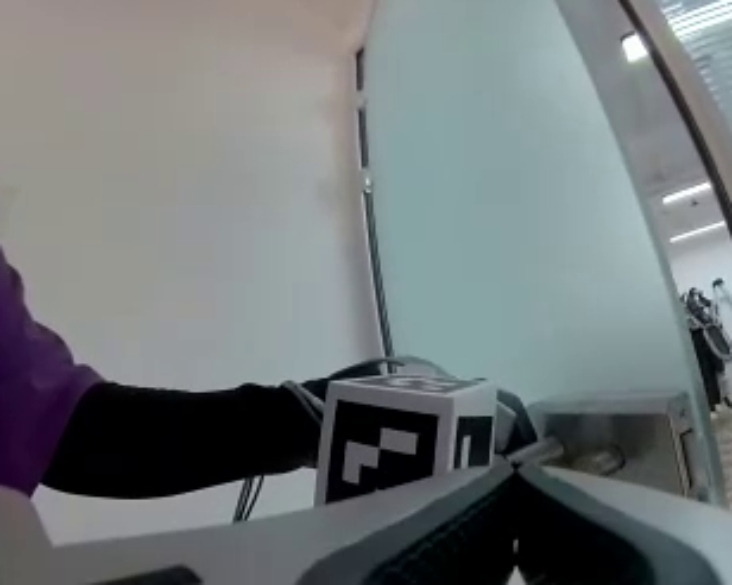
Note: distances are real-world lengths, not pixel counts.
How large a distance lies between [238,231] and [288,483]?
573 millimetres

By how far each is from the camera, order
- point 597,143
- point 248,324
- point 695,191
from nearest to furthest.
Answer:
point 695,191 < point 597,143 < point 248,324

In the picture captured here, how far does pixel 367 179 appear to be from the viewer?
1.15m

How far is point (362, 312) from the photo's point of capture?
1.05 meters

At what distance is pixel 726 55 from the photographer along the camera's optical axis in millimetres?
389

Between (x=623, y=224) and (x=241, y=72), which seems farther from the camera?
(x=241, y=72)

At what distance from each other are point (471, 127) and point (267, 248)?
60.2cm

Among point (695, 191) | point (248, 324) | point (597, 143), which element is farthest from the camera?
point (248, 324)

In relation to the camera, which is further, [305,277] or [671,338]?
[305,277]

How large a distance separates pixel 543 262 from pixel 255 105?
90.6 cm

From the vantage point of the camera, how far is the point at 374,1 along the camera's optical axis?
4.362 ft

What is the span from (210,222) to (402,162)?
54.1 centimetres

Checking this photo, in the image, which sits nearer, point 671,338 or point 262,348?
point 671,338

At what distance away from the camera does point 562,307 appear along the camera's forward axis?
25.63 inches

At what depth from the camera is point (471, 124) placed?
34.42 inches

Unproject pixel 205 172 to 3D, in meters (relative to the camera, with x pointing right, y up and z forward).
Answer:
(-0.395, 0.276, 0.883)

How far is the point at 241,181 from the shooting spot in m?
0.94

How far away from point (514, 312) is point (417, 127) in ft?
2.09

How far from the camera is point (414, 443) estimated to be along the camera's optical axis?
144 millimetres

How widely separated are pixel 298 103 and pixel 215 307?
69.3 cm

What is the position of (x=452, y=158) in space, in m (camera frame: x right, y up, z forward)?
(0.212, 0.359, 0.909)

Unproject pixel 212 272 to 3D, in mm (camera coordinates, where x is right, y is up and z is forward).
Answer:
(-340, 43, 837)

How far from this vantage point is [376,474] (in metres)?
0.15
